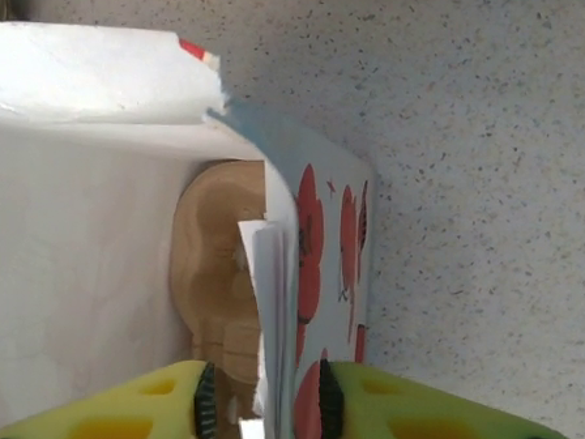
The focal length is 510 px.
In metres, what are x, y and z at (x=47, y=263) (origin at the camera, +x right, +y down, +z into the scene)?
(-0.101, 0.018, 0.206)

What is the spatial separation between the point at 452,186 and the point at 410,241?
0.041 metres

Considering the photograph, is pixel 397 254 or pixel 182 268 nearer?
pixel 182 268

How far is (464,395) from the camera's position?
0.310m

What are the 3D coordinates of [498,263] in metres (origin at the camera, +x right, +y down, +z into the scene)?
(0.118, 0.025, 0.304)

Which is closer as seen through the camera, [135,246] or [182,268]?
[135,246]

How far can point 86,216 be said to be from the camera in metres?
0.224

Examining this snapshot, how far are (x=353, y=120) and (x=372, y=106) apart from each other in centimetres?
1.5

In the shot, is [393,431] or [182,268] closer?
[393,431]

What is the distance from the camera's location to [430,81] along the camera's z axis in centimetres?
31.1

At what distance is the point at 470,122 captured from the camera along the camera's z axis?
12.05 inches

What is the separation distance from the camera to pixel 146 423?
6.9 cm

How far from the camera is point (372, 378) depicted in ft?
0.272

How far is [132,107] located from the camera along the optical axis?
0.088 meters

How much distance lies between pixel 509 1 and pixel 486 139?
0.081 m

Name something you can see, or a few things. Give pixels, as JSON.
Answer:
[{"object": "paper bag", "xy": [37, 254]}]

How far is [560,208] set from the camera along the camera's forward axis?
29.5 cm

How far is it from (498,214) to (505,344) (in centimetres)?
7.4
